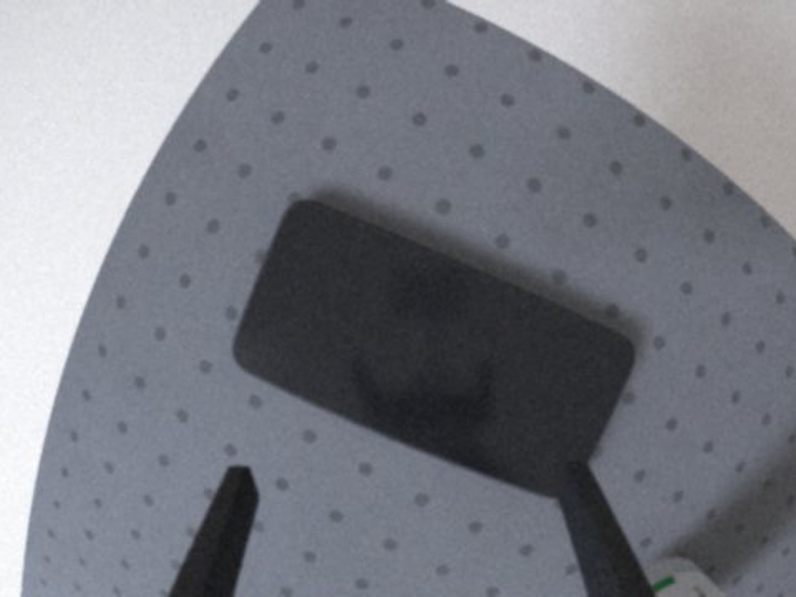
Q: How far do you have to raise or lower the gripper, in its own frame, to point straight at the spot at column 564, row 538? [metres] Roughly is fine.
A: down by 0.10 meters
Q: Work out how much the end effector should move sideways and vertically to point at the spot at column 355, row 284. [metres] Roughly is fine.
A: left by 0.02 meters / up by 0.01 meters
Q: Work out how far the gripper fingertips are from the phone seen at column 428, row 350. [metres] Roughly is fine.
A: 0.08 meters
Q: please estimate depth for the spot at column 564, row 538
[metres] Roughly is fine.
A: 0.18 meters
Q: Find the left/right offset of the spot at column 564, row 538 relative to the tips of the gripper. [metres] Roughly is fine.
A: right by 0.07 meters
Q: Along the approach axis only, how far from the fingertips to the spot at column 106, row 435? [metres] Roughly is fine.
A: 0.07 meters
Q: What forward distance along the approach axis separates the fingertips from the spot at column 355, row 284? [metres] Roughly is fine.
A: 0.09 meters
